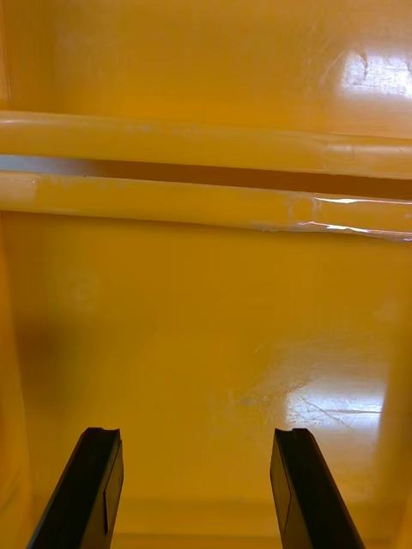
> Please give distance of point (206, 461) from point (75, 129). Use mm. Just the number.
240
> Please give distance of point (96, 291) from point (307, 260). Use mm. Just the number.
131
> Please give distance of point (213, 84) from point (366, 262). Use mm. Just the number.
137
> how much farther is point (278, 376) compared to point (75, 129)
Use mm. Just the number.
111
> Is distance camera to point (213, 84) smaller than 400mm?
yes
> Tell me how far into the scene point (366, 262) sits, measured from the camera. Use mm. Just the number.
209
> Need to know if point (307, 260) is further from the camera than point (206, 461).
no
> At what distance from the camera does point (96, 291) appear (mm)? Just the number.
210
